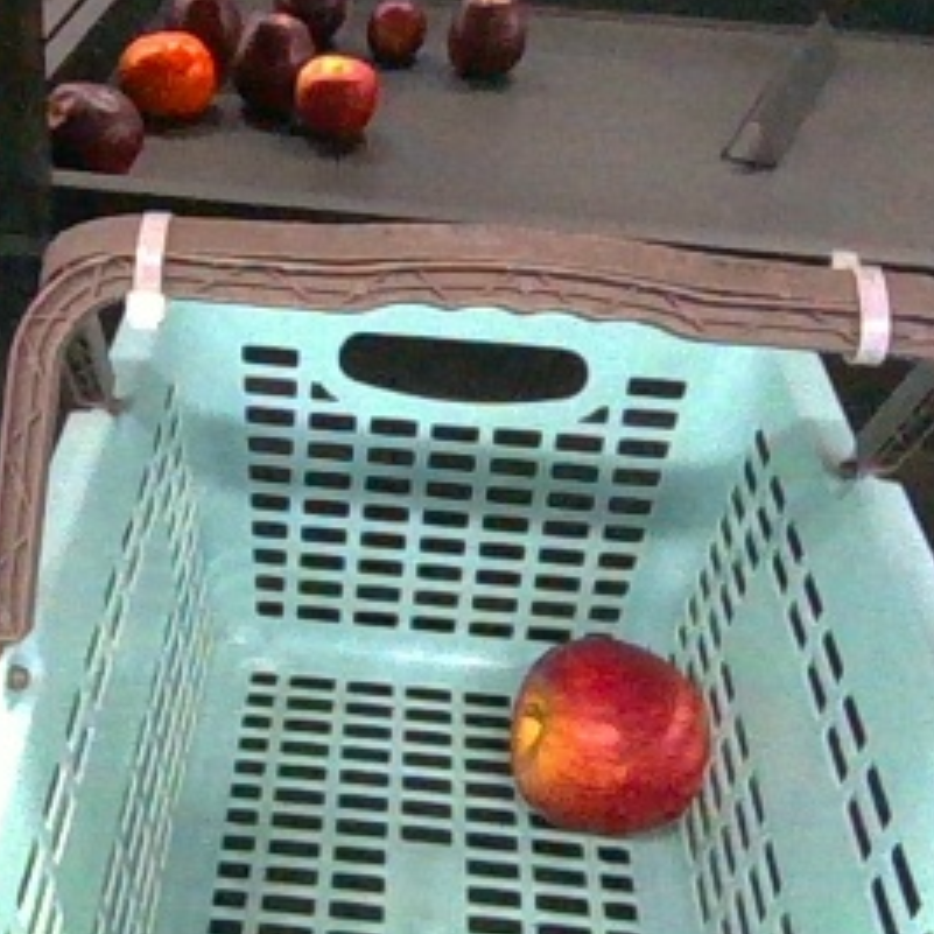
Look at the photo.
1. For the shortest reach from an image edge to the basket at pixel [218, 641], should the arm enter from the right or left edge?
left
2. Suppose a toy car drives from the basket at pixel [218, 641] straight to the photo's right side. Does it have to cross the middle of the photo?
yes
